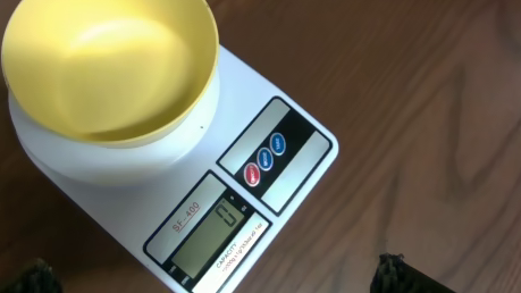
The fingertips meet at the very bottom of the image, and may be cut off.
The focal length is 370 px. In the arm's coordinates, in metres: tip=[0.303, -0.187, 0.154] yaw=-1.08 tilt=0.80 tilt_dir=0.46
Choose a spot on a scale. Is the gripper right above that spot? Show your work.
Scale: at (116, 193)
Where the gripper would land: (211, 284)
Gap right in the image ~ -0.062 m
Gap up in the image ~ 0.056 m
Image right, in the arm's axes = (cos(yaw), sin(yaw)) = (cos(-1.08), sin(-1.08)) = (0.471, -0.882)
Image up, in the arm's axes = (-sin(yaw), cos(yaw)) = (0.882, 0.471)
Move = gap right * image right + gap up * image up = -0.062 * (0.471, -0.882) + 0.056 * (0.882, 0.471) = (0.020, 0.081) m
Goal = tip + move = (0.303, -0.187) + (0.020, 0.081) = (0.323, -0.106) m
Distance to move = sqrt(0.020**2 + 0.081**2) = 0.083 m
Lined up (within 0.02 m)? 0.083 >= 0.02, so no
